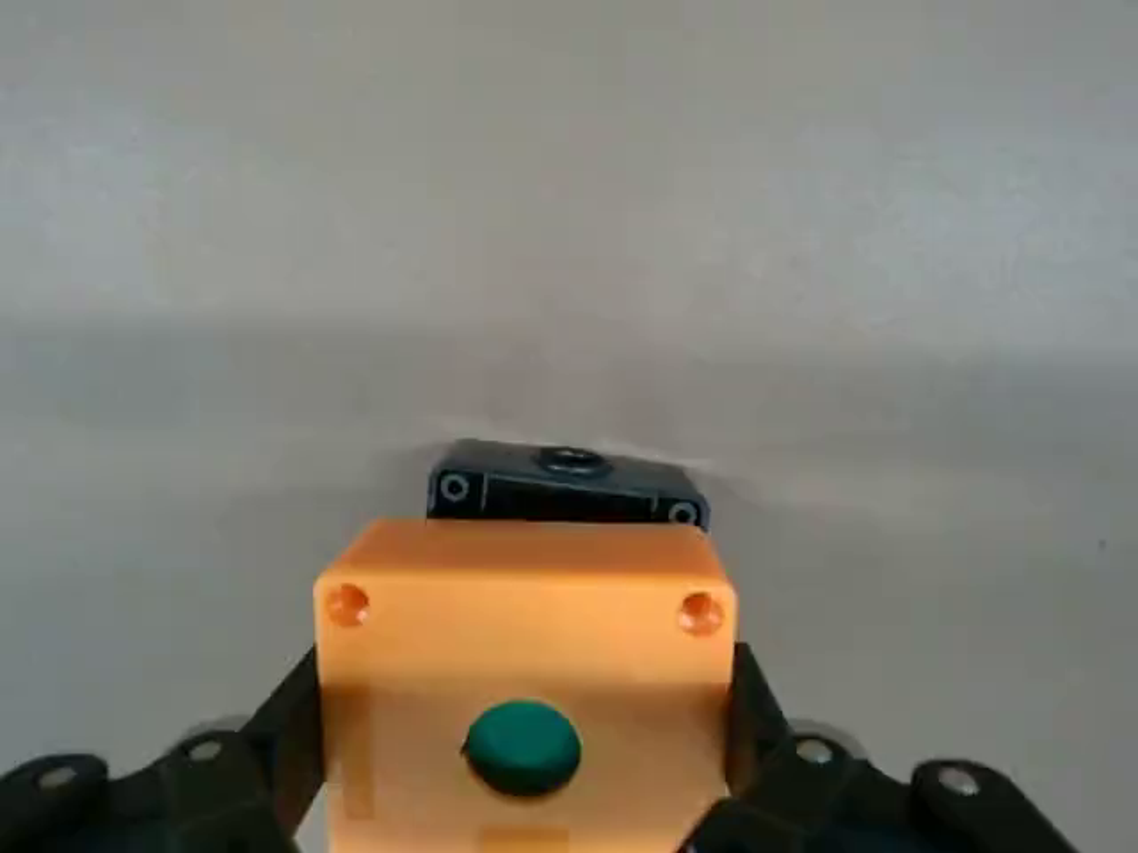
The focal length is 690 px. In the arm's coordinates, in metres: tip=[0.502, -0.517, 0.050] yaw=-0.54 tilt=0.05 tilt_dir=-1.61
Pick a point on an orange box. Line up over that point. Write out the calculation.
Orange box: at (448, 621)
Going straight down, the gripper lands at: (535, 659)
Offset right in the picture ≈ -0.014 m
Offset up in the picture ≈ 0.023 m
Picture right, in the arm's axes = (cos(yaw), sin(yaw)) = (cos(-0.54), sin(-0.54)) = (0.858, -0.514)
Picture up, in the arm's axes = (-sin(yaw), cos(yaw)) = (0.514, 0.858)
Move = offset right × picture right + offset up × picture up = -0.014 × (0.858, -0.514) + 0.023 × (0.514, 0.858) = (0.000, 0.027) m
New position = tip + move = (0.502, -0.517) + (0.000, 0.027) = (0.502, -0.490) m
Length of the move = √(0.000² + 0.027²) = 0.027 m
Lined up before moving (within 0.02 m)? 0.027 ≥ 0.02, so no
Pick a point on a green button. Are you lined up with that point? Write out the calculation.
Green button: at (523, 747)
Going straight down, the gripper lands at: (535, 659)
Offset right in the picture ≈ -0.001 m
Offset up in the picture ≈ -0.003 m
Picture right, in the arm's axes = (cos(yaw), sin(yaw)) = (cos(-0.54), sin(-0.54)) = (0.858, -0.514)
Picture up, in the arm's axes = (-sin(yaw), cos(yaw)) = (0.514, 0.858)
Move = offset right × picture right + offset up × picture up = -0.001 × (0.858, -0.514) + (-0.003) × (0.514, 0.858) = (-0.002, -0.002) m
New position = tip + move = (0.502, -0.517) + (-0.002, -0.002) = (0.500, -0.519) m
Length of the move = √((-0.002)² + (-0.002)²) = 0.003 m
Lined up (within 0.02 m)? 0.003 < 0.02, so yes
